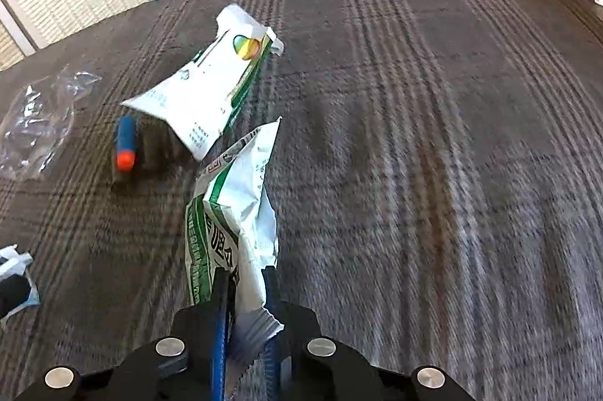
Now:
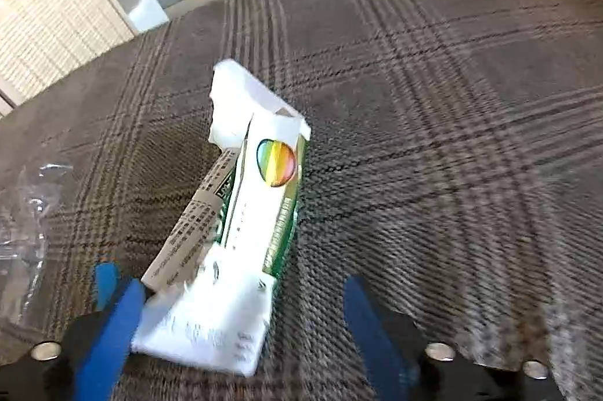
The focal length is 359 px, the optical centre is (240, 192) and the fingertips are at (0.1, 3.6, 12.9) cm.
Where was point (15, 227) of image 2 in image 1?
[50, 110]
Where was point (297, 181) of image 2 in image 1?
[258, 58]
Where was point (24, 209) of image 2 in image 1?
[61, 95]
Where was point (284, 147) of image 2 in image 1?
[254, 41]
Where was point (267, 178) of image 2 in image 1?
[239, 54]
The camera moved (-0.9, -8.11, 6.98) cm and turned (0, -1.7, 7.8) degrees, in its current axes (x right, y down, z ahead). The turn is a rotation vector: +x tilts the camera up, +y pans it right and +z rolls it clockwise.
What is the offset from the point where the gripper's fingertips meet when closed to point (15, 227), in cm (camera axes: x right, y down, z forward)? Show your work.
Same point in image 1: (50, 110)
Lens distortion: too large to triangulate
Depth by eye ≈ 22.1 cm
Right of the camera ≈ -16.2 cm
Down from the camera ≈ 2.6 cm
Offset = (right, down, depth) − fingertips = (-16.2, 2.6, 22.1) − (0.1, 3.6, 12.9) = (-16.3, -1.0, 9.2) cm
Between the fingers? no
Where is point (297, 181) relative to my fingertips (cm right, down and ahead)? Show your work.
Same point in image 1: (258, 58)
Lens distortion: small
With the camera's turn undone = (258, 58) rotated by (0, 1.7, -7.8) degrees = (250, 56)
Disparity in y = 56 − 181 = -125 px
Pixels from centre = 56 − 192 = -136 px
Depth = (focal length × move down − pixels from centre × move ahead) ÷ disparity = (359 × (-8.11) − (-136) × 6.98) ÷ (-125) = (-2911.49 − (-949.28)) ÷ (-125) = -1962.21 ÷ (-125) = 15.7 cm
Right of the camera = (x − centre x) × depth ÷ focal length = (297 − 240) × 15.7 ÷ 359 = 2.5 cm
Down from the camera = (y − centre y) × depth ÷ focal length = (181 − 192) × 15.7 ÷ 359 = -0.5 cm
Offset = (right, down, depth) − fingertips = (2.5, -0.5, 15.7) − (0.1, 3.6, 12.9) = (2.4, -4.1, 2.8) cm
Between the fingers? no
